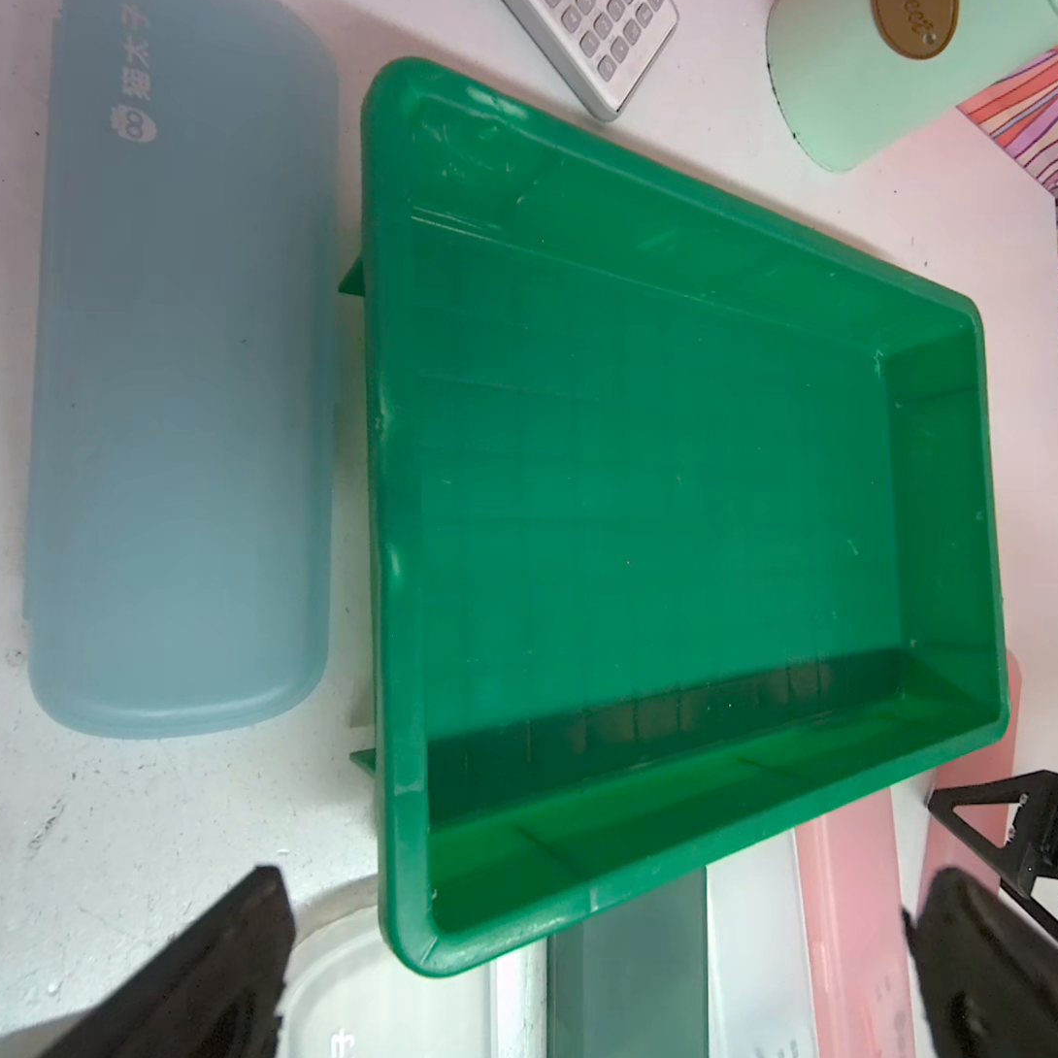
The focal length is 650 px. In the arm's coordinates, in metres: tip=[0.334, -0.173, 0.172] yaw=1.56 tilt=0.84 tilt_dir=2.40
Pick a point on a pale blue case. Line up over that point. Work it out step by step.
Pale blue case: pixel (181, 455)
Where the gripper would land: (379, 778)
Error right in the image ≈ -0.047 m
Error up in the image ≈ 0.084 m
Image right, in the arm's axes = (cos(yaw), sin(yaw)) = (cos(1.56), sin(1.56)) = (0.011, 1.000)
Image up, in the arm's axes = (-sin(yaw), cos(yaw)) = (-1.000, 0.011)
Move = error right * image right + error up * image up = -0.047 * (0.011, 1.000) + 0.084 * (-1.000, 0.011) = (-0.085, -0.046) m
Target = tip + move = (0.334, -0.173) + (-0.085, -0.046) = (0.249, -0.219) m
Distance to move = sqrt((-0.085)^2 + (-0.046)^2) = 0.097 m
Already lined up (within 0.02 m)? 0.097 >= 0.02, so no
